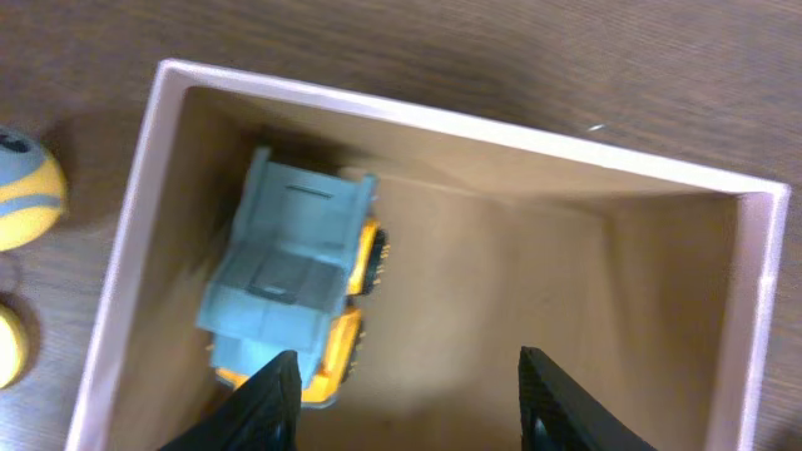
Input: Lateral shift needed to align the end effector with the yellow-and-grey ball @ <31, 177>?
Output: 6.5 in left
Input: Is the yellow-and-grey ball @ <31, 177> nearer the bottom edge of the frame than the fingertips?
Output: no
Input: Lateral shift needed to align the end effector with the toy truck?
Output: 1.4 in left
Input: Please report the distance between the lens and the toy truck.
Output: roughly 6.1 in
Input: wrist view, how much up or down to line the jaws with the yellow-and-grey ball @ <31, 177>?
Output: 0.6 in up
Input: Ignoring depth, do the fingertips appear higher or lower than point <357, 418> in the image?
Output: higher
